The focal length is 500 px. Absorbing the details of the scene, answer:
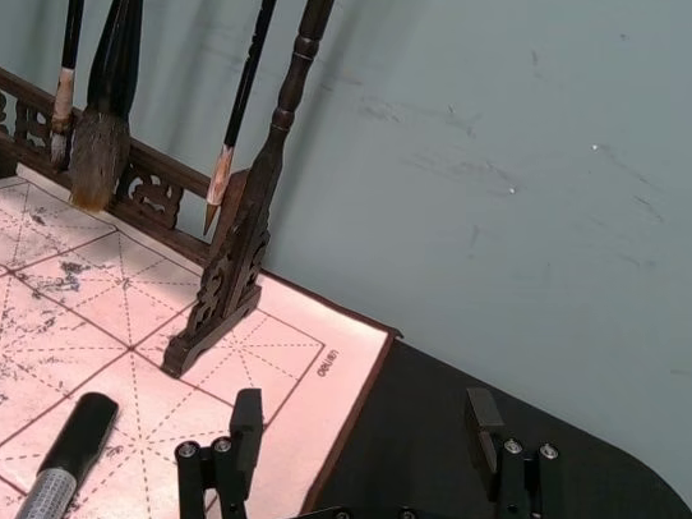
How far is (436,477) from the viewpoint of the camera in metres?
0.315

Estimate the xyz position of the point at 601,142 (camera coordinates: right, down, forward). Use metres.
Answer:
(0.178, -0.081, 0.347)

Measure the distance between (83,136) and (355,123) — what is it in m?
0.192

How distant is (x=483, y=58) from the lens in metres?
0.349

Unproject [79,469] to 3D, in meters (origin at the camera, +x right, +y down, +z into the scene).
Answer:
(-0.122, 0.096, 0.230)

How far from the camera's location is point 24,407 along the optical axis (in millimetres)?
259

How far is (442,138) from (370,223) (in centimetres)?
8.8

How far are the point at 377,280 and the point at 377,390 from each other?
100mm

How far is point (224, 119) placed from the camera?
0.420 m

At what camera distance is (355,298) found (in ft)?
1.444

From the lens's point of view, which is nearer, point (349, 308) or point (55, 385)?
point (55, 385)

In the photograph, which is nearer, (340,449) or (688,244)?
(340,449)

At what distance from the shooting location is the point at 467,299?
41.3 centimetres

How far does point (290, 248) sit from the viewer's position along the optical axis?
0.441 meters

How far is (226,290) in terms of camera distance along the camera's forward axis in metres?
0.327

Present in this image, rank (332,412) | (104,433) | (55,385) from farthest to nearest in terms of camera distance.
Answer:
(332,412), (55,385), (104,433)

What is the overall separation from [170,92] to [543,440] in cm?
41.1

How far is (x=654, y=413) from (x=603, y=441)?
0.150 feet

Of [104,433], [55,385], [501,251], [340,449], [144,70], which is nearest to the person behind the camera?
[104,433]

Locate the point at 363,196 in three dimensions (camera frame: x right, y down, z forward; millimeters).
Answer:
(14, -51, 408)

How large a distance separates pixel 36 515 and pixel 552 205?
1.165 ft

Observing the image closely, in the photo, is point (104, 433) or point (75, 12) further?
point (75, 12)

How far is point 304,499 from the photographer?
0.271 meters
